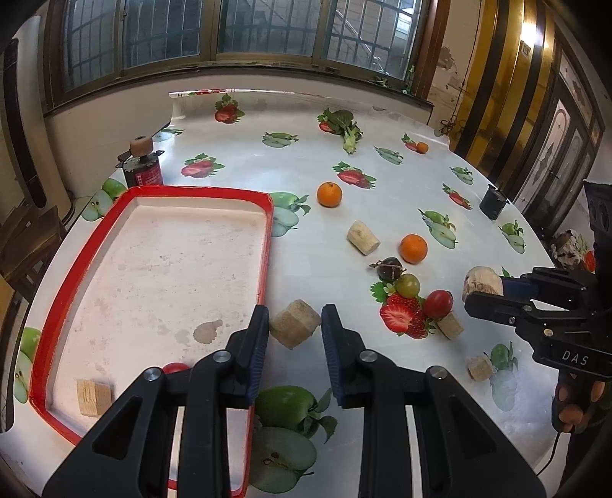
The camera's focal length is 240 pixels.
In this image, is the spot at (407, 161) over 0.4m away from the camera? Yes.
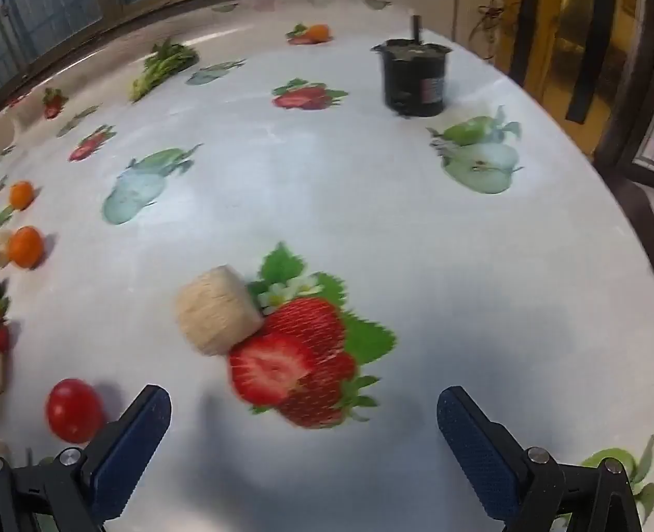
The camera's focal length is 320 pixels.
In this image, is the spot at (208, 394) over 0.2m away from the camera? No.
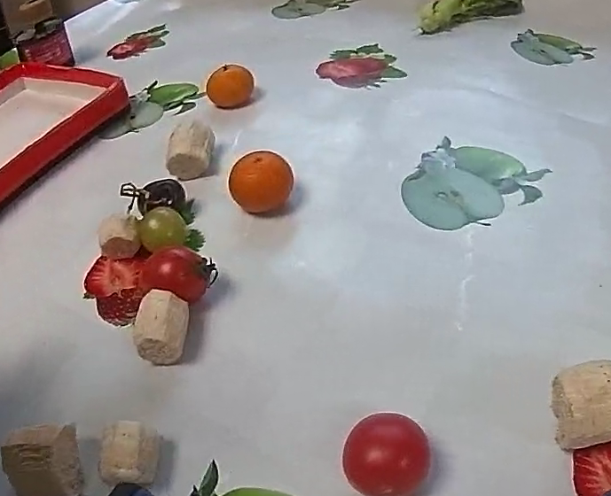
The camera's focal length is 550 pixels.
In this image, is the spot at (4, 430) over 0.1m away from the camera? Yes.
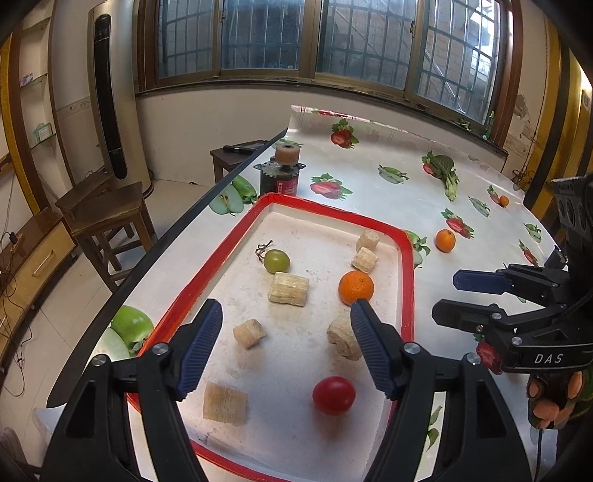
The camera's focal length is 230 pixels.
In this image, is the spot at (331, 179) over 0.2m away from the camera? Yes.
